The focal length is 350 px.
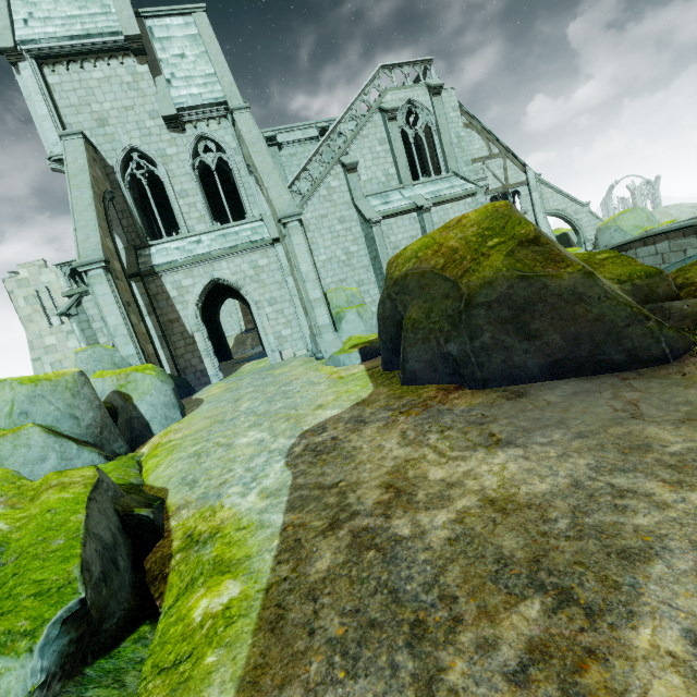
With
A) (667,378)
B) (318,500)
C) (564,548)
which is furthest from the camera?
(667,378)

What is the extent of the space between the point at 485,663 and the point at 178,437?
28.7 feet

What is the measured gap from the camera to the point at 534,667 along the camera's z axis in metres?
1.91

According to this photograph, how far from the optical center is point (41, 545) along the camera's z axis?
10.6 feet

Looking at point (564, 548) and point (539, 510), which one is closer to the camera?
point (564, 548)

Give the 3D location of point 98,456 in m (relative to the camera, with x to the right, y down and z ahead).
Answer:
(-5.39, 2.34, 7.52)

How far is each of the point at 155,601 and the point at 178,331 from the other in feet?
47.3

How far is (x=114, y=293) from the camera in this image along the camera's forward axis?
12.0m

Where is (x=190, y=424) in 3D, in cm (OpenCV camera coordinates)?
(-457, 218, 1005)

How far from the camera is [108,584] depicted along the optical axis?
3324 millimetres

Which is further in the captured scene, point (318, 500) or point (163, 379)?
point (163, 379)

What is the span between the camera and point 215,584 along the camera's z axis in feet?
11.1

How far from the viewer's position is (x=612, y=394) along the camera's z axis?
4555 millimetres

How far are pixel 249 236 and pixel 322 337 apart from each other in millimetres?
6885

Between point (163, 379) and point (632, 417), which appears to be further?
point (163, 379)

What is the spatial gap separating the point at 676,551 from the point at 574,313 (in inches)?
161

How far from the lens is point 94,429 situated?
827 centimetres

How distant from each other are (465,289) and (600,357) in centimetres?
240

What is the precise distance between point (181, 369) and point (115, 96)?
12674mm

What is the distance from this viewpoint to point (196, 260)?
16.2 m

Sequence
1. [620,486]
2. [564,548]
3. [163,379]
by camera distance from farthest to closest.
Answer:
[163,379]
[620,486]
[564,548]

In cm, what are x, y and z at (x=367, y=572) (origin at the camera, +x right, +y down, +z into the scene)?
(16, 188, 292)

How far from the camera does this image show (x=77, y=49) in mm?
14984
